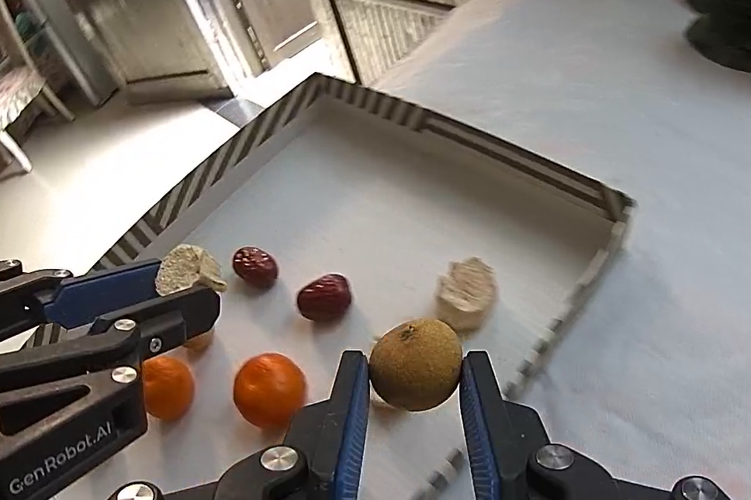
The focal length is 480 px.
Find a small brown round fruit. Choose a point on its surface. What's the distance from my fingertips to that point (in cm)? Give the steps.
Where the fingertips would meet: at (409, 378), depth ≈ 12.9 cm
Small brown round fruit: at (416, 359), depth ≈ 11.6 cm
Forward = object depth − fingertip depth = 11.6 − 12.9 = -1.3 cm
Right of the fingertips ≈ 0.2 cm
Down from the fingertips ≈ -0.9 cm
Distance = √(forward² + right² + down²) = √((-1.3)² + 0.2² + (-0.9)²) = 1.6 cm
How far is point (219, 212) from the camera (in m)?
0.29
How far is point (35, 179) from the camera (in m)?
1.98
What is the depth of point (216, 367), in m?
0.23
